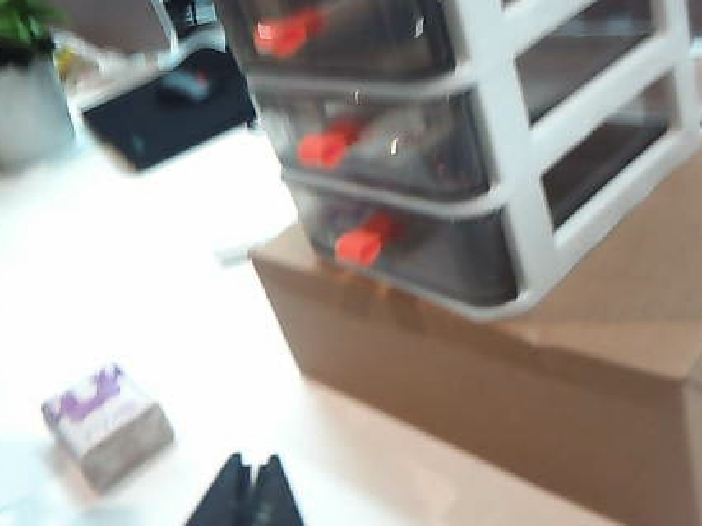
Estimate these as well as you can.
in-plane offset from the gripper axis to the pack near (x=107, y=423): left 118 millimetres, down 245 millimetres
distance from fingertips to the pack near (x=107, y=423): 352 millimetres
